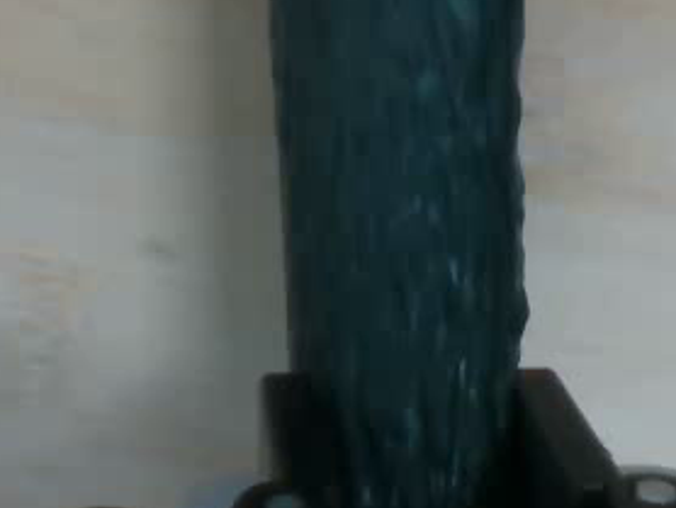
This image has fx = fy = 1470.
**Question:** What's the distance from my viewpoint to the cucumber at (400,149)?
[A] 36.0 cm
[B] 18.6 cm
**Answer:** [B] 18.6 cm

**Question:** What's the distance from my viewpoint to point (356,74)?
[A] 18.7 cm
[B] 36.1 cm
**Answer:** [A] 18.7 cm

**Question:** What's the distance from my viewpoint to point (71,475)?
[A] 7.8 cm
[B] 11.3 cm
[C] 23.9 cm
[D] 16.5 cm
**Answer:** [C] 23.9 cm

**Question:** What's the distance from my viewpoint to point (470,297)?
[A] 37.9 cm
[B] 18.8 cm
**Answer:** [B] 18.8 cm

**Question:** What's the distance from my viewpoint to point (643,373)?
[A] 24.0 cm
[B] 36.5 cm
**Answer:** [A] 24.0 cm

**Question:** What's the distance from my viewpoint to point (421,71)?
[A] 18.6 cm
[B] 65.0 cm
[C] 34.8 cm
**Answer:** [A] 18.6 cm

